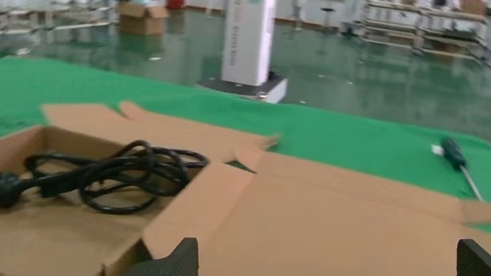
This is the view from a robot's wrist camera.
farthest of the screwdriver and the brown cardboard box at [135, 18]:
The brown cardboard box
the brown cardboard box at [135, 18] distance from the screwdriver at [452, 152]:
5297mm
